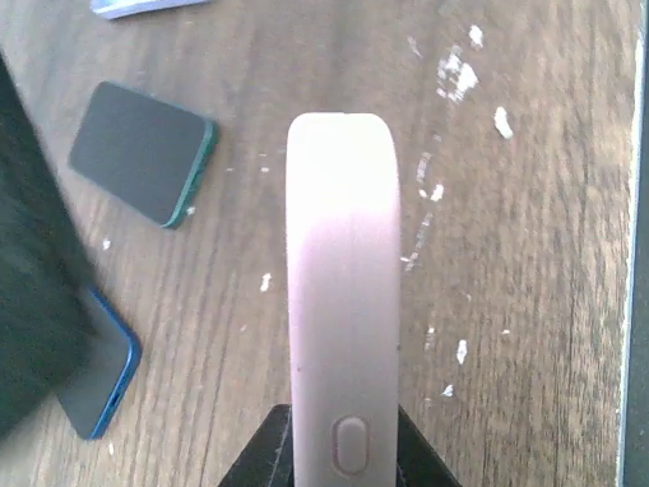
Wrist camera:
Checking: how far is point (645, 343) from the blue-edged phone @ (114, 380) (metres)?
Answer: About 0.269 metres, straight-line.
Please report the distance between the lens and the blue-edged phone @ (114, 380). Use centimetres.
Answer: Estimated at 29.3 centimetres.
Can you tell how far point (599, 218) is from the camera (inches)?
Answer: The depth is 6.6 inches.
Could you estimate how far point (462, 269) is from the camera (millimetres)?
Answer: I'd estimate 192 millimetres.
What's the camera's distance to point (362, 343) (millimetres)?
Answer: About 59 millimetres.
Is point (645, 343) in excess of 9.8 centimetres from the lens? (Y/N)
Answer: Y
